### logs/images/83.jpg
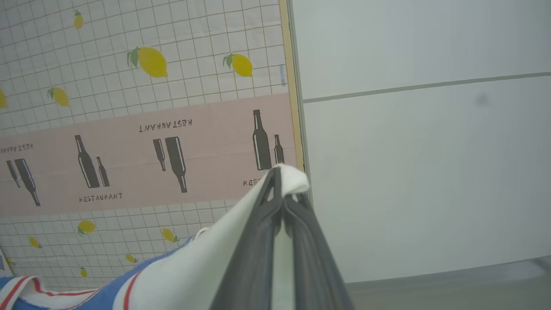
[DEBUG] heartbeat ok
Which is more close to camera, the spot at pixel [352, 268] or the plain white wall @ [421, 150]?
The plain white wall @ [421, 150].
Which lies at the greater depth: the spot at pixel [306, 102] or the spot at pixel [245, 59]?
The spot at pixel [306, 102].
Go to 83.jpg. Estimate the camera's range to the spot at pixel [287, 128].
650 mm.
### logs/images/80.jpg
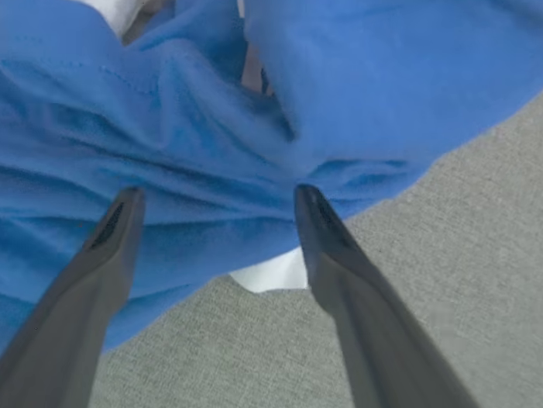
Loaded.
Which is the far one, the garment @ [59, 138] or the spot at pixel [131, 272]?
The garment @ [59, 138].
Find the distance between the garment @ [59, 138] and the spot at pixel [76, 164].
14 mm.
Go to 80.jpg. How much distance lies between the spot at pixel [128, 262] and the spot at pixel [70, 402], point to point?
32 mm.
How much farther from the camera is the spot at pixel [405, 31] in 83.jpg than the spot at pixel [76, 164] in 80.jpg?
571 mm.
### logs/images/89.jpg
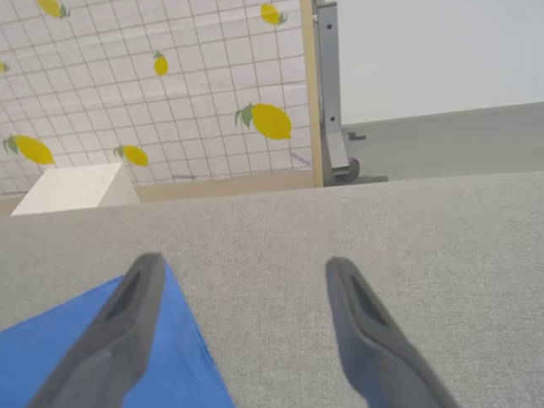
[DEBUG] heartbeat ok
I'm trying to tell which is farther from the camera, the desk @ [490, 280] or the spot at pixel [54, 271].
The spot at pixel [54, 271].
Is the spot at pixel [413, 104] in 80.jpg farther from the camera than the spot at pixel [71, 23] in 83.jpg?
No.
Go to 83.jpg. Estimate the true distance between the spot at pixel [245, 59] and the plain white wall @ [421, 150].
710 mm.
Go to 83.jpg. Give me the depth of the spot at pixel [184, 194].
686 mm.
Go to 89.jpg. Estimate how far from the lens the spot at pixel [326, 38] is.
950 mm.
